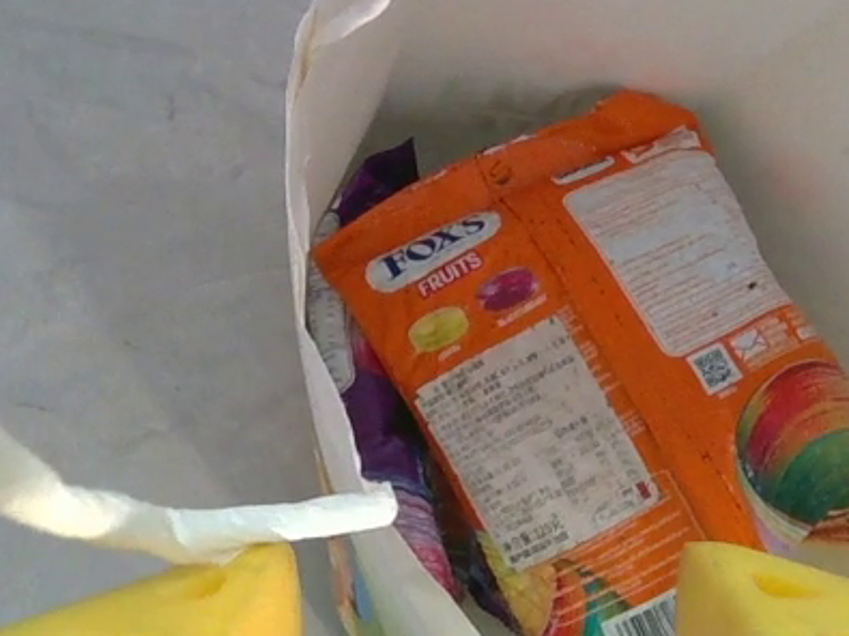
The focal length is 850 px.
Is the orange packet at pixel 611,374 neither right of the centre nor in the exact middle of the photo?
Answer:
No.
Which side of centre would the orange packet at pixel 611,374 appear on in a copy of this photo wrongly mirrored left-to-right twice, right or left?
Answer:
Right.
